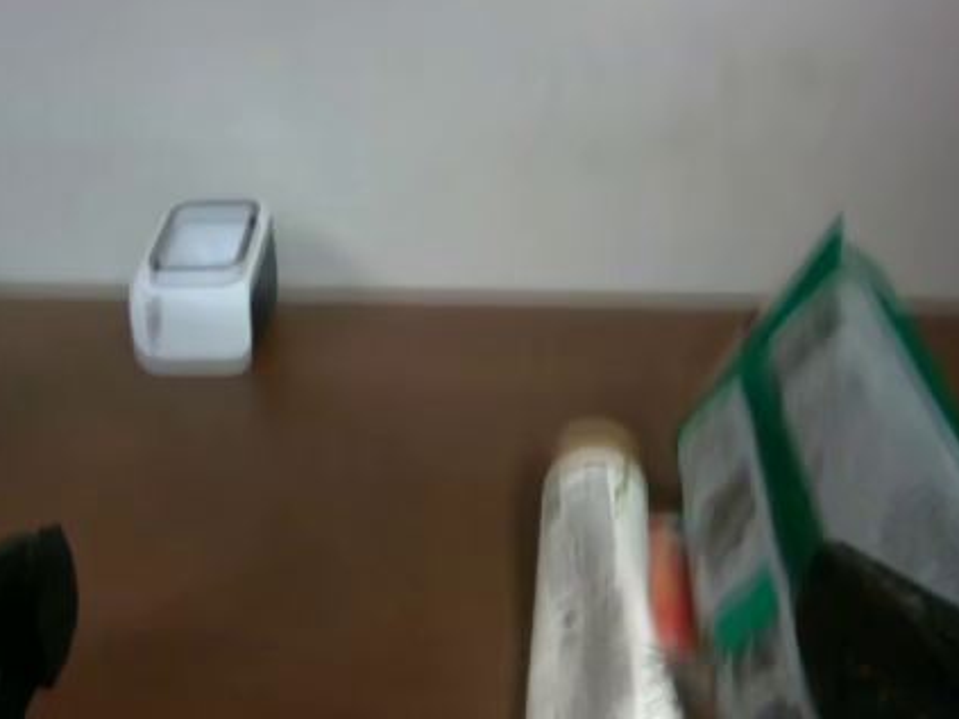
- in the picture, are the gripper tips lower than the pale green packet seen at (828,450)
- Yes.
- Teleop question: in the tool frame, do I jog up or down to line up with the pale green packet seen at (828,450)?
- Move down.
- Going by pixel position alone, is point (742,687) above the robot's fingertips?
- No.
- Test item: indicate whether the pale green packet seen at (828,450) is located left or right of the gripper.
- Confirmed: right.
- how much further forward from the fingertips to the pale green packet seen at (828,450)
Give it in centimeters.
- Roughly 12.9 cm ahead of the tips.
